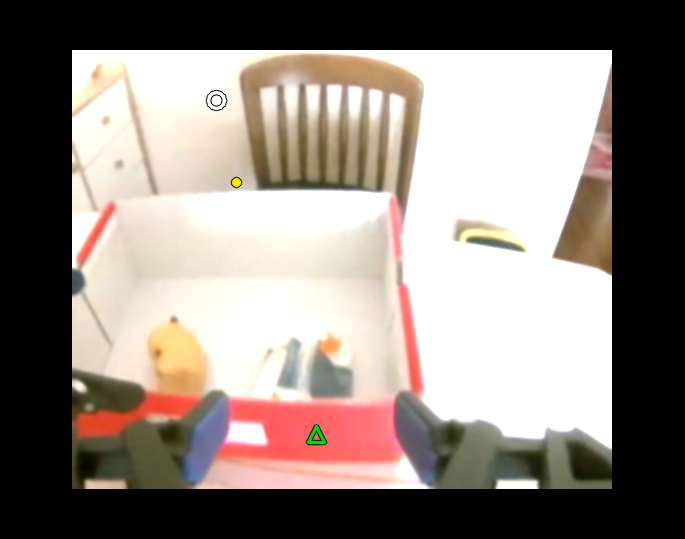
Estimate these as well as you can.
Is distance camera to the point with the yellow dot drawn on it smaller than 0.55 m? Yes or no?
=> No
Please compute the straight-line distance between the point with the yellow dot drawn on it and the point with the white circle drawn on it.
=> It comes to 0.258 m.
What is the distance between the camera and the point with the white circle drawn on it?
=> 1.074 m from the camera.
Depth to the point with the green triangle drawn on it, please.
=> 0.271 m, roughly.
